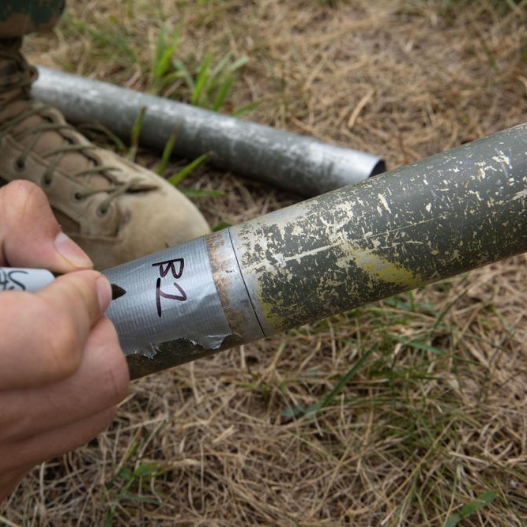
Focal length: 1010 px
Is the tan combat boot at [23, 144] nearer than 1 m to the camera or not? yes
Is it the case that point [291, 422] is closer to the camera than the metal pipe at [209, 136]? yes
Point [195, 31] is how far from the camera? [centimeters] ~79.7 cm
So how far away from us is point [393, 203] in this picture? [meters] ~0.402 m
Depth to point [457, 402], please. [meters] ~0.522 m
